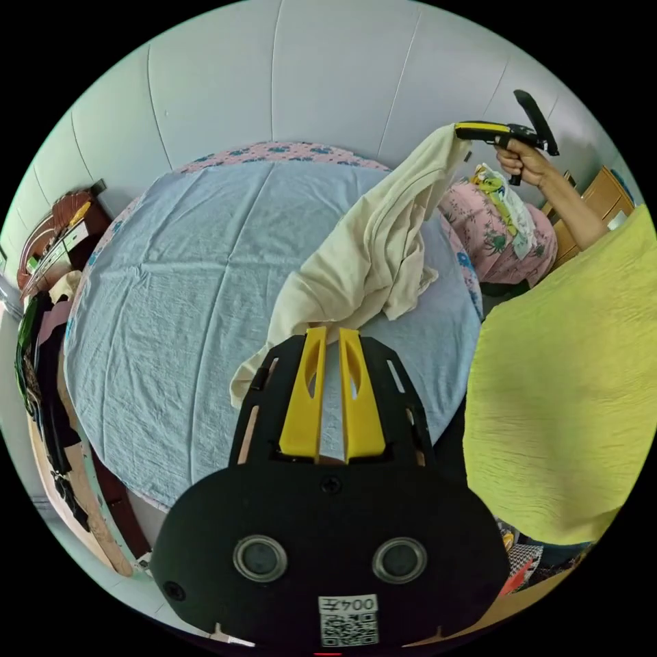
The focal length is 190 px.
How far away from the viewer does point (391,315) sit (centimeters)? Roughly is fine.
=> 43 cm.
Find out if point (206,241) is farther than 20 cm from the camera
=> Yes.
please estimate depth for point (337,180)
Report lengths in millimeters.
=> 639 mm.
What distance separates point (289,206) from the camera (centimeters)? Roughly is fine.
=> 55 cm.
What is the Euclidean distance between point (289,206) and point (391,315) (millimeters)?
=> 486 mm.
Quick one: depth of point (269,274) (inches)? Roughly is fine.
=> 18 in.
